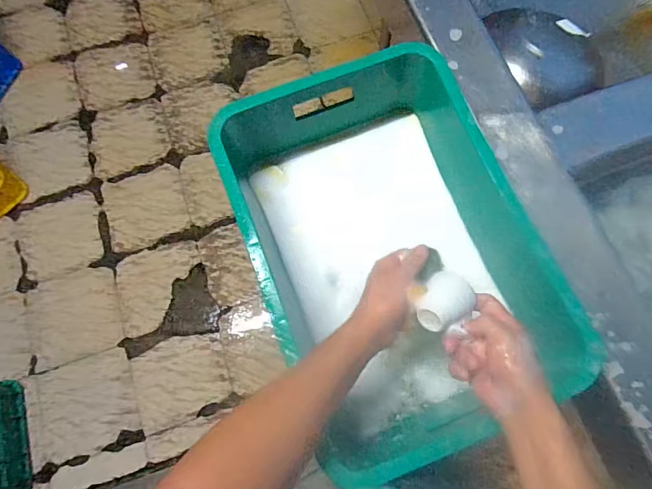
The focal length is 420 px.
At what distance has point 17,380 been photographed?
54.33 inches

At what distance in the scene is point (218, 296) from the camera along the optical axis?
1434 millimetres

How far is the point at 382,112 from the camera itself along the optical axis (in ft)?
2.385

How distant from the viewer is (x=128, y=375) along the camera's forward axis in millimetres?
1417

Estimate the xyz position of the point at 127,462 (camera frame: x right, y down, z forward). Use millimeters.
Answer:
(-599, 660, 1350)

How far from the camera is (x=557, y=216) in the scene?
56.6 cm

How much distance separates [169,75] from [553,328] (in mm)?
1723

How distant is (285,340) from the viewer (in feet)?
1.712

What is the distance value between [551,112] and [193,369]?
125.5 cm

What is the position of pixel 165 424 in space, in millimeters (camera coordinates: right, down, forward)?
(-498, 562, 1379)

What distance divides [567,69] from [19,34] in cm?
219.1

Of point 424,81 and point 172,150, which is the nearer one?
point 424,81

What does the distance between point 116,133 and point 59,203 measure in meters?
0.331

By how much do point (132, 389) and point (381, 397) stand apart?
107.4 cm

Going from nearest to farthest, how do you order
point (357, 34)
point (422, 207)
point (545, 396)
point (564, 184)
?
point (545, 396), point (564, 184), point (422, 207), point (357, 34)

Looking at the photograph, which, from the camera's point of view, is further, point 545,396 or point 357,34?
point 357,34

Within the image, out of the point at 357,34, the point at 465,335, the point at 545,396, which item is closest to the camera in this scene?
the point at 545,396

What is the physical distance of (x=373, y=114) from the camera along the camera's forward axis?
73.6 centimetres

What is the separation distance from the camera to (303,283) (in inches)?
26.87

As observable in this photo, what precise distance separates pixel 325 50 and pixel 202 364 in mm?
1283

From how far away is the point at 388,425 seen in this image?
2.043ft

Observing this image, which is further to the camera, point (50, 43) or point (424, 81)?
point (50, 43)

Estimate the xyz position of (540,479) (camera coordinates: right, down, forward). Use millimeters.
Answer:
(197, 215, 384)
